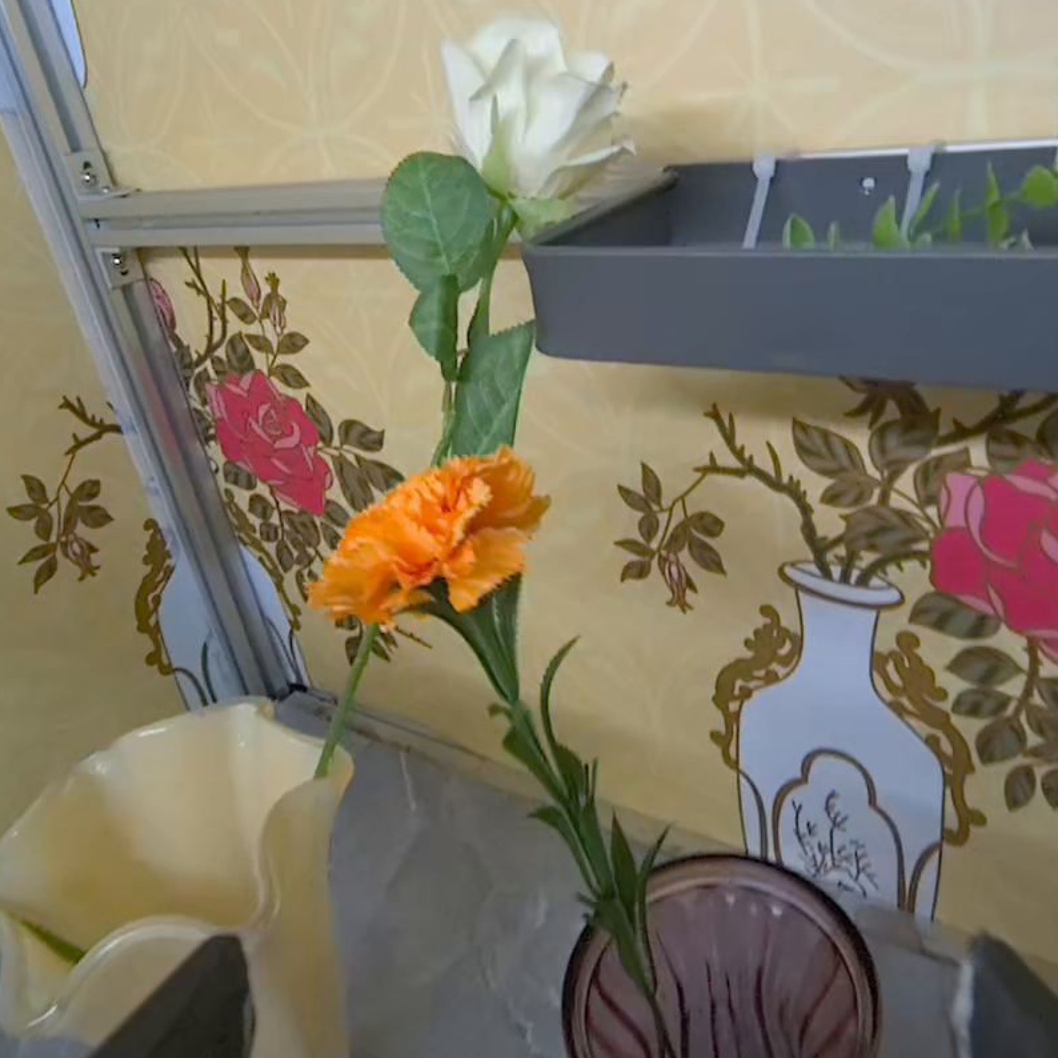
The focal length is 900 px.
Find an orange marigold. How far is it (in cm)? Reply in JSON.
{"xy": [456, 523], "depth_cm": 26.2}
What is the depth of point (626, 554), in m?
0.55
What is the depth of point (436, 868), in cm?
61.2
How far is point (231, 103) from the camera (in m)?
0.56
